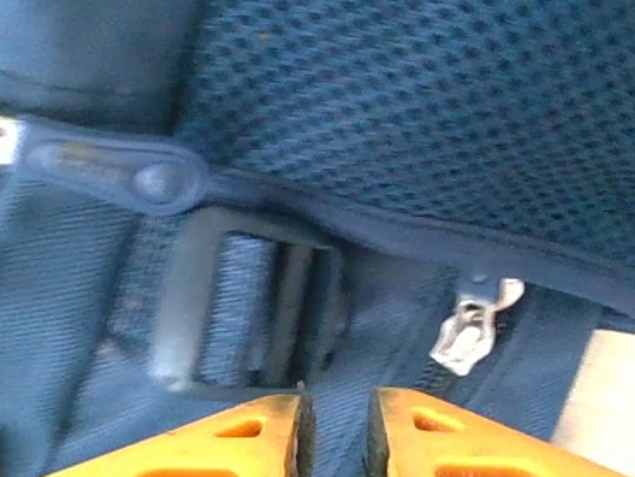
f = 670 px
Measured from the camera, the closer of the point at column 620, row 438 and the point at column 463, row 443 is the point at column 463, row 443.
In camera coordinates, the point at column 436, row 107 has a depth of 10.1 cm.
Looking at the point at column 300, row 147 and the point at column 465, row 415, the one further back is the point at column 300, row 147.
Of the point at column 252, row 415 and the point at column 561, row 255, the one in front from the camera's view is the point at column 252, row 415.
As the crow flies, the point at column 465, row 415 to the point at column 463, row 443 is 0.7 cm.
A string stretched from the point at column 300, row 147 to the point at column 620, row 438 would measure 14.6 cm.
